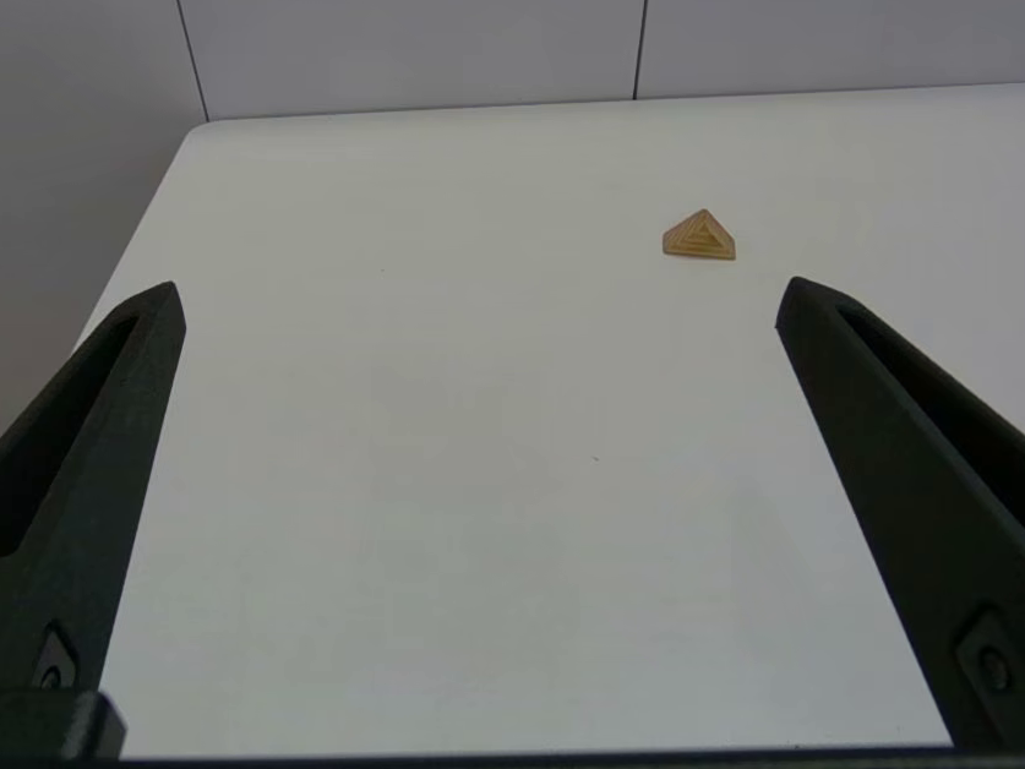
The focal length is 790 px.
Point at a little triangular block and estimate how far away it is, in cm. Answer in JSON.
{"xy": [698, 238], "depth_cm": 53.6}
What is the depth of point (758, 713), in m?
0.31
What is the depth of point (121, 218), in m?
0.81
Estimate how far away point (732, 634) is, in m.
0.34
